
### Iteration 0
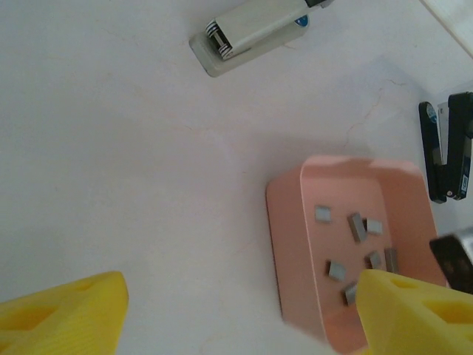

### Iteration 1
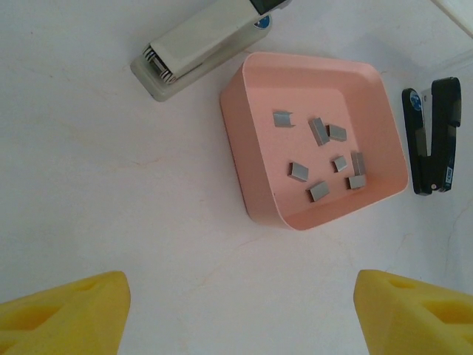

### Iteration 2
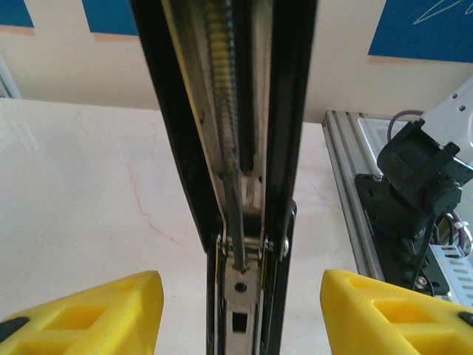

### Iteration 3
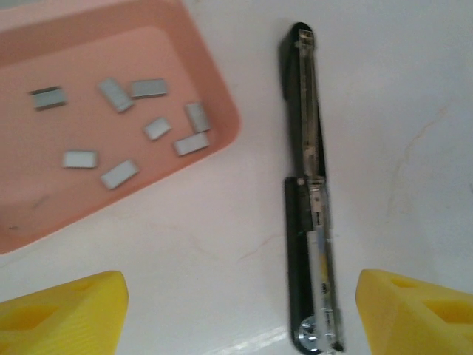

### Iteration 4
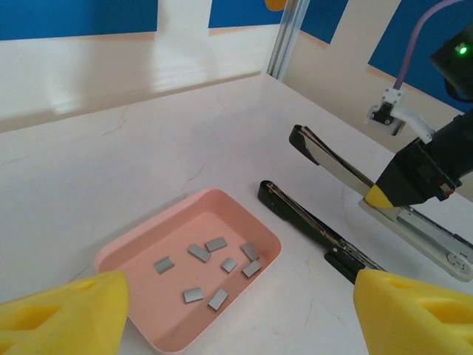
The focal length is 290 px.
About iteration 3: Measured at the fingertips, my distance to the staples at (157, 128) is 16.6 centimetres.
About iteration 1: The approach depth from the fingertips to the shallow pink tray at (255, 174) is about 11.3 centimetres.
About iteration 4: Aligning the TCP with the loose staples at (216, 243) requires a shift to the left.
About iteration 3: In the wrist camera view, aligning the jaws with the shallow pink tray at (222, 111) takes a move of 1.4 centimetres left and 1.9 centimetres up.
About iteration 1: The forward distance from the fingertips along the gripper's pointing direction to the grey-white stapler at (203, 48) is 13.3 centimetres.
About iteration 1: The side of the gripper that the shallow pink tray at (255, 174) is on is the right.
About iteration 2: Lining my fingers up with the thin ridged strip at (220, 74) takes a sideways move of 0.5 centimetres left.
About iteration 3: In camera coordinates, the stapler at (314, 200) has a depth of 24.1 centimetres.
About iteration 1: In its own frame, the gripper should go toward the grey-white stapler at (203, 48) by 2.4 centimetres left and 6.6 centimetres up.
